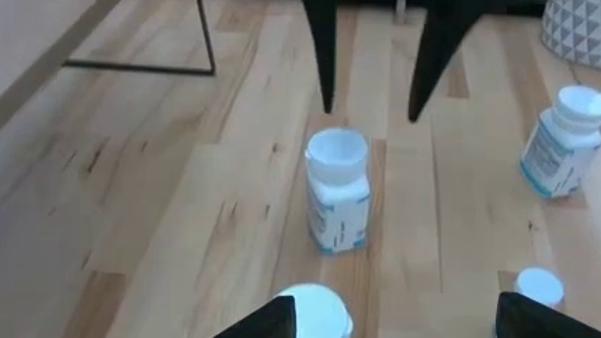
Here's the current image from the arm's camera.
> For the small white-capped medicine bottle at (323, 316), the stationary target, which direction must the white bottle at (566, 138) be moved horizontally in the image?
Left
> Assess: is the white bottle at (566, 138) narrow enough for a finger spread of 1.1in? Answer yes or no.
No
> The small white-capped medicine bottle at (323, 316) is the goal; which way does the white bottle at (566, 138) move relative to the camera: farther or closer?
Closer
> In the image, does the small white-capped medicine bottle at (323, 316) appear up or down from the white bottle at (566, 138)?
Down
